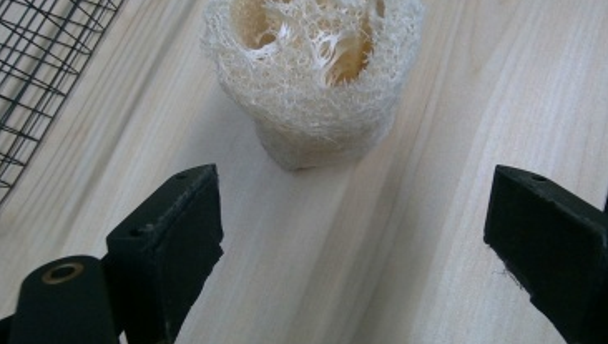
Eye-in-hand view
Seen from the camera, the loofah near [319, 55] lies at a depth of 9.5 cm.
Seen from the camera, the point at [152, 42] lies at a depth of 19.1 cm.
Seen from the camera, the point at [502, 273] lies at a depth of 14.8 cm.
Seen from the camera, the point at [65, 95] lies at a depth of 18.9 cm.
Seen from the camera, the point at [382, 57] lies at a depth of 8.7 cm.
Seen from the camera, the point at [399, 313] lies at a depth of 15.1 cm.
